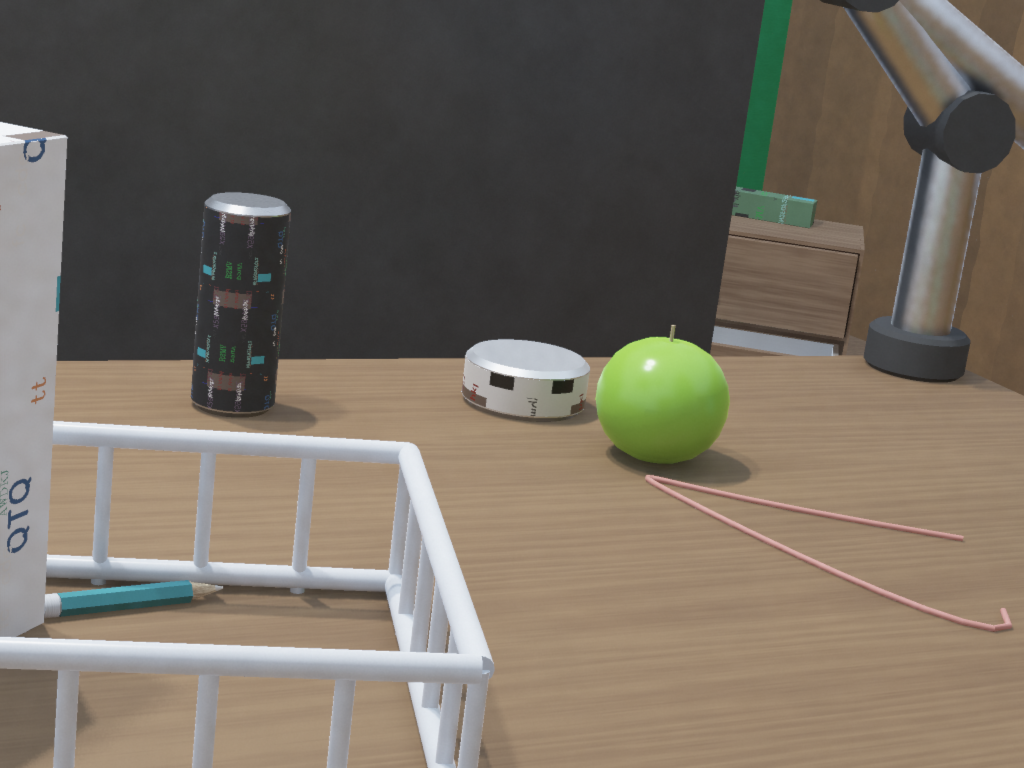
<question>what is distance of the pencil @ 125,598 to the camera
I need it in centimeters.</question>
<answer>Approximately 80 centimetres.</answer>
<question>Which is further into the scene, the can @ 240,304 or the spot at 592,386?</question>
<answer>Farther: the spot at 592,386</answer>
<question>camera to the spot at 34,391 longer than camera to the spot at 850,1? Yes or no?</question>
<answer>no</answer>
